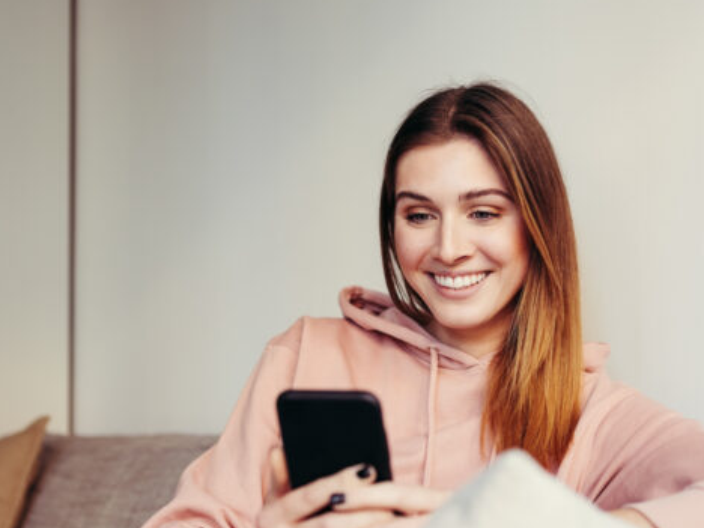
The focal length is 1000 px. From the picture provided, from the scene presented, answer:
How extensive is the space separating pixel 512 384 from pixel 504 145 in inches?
10.4

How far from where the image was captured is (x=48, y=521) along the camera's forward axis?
1.88 m

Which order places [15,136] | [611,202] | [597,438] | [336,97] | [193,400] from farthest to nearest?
[15,136] > [193,400] > [336,97] > [611,202] > [597,438]

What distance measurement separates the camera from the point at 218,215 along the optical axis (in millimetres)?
2117

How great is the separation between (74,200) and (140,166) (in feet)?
1.34

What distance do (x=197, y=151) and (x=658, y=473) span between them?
1.48 m

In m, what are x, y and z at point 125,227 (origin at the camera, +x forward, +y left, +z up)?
(2.48, 0.55, 0.09)

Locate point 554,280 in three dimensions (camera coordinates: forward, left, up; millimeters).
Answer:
(1127, -228, -19)

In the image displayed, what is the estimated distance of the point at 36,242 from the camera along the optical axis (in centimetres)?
266

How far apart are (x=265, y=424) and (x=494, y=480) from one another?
0.65 m

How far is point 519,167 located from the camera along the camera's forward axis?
1.11 metres

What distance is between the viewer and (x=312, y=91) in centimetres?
187

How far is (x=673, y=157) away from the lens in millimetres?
1248

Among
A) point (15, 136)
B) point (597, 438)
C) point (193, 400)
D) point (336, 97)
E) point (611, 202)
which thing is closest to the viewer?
point (597, 438)

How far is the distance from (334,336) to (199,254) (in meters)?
1.01

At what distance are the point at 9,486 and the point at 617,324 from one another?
47.6 inches

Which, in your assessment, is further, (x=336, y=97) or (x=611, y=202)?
(x=336, y=97)

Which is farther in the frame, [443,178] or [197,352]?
[197,352]

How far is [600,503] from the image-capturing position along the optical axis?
1.01 metres

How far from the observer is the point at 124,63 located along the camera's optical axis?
8.34 ft

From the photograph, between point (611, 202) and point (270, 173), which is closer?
point (611, 202)

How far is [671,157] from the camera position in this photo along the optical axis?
125 centimetres

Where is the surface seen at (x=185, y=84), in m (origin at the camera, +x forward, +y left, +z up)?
(2.26, 0.37, 0.40)
